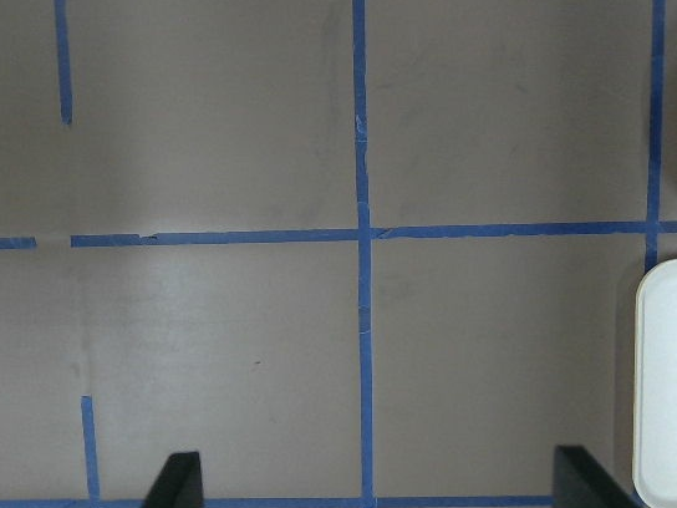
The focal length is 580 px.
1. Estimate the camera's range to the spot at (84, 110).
Approximately 47.8 cm
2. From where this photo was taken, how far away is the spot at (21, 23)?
Approximately 46.9 cm
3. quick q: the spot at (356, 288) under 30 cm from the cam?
No
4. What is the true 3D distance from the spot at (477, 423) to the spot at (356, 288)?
Approximately 15.9 cm
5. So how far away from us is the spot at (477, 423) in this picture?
Approximately 50.6 cm
